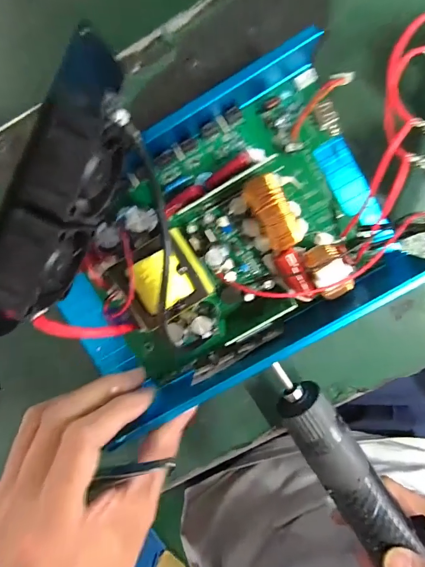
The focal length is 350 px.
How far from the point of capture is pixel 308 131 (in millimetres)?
198

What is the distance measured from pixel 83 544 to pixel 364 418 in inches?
13.10

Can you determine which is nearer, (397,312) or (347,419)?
(397,312)

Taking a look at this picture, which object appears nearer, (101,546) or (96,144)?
(96,144)

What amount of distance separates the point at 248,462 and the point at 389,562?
192 mm

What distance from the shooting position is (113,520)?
7.49 inches

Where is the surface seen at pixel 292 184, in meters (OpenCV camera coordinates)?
(0.050, -0.061, 0.205)

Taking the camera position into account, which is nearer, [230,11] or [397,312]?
[230,11]

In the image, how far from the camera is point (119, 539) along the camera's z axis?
0.635ft

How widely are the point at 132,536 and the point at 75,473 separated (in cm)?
5.3

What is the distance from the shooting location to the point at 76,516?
0.176 metres

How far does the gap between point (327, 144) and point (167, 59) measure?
0.115m

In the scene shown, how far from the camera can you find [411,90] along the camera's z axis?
0.205 meters

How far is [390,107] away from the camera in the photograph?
165mm

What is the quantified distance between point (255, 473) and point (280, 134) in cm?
35.9

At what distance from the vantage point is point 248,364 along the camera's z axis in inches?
8.47

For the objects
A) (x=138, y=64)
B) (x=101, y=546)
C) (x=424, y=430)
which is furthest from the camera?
(x=424, y=430)

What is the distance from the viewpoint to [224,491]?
1.313ft

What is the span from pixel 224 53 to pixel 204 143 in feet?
0.206

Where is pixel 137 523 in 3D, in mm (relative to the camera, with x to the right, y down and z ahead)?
(-39, 126, 201)

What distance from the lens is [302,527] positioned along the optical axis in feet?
1.115

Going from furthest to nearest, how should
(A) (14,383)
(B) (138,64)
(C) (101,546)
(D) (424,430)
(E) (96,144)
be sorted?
(D) (424,430) → (A) (14,383) → (B) (138,64) → (C) (101,546) → (E) (96,144)

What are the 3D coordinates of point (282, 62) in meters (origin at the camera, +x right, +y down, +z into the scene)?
(0.040, -0.126, 0.185)
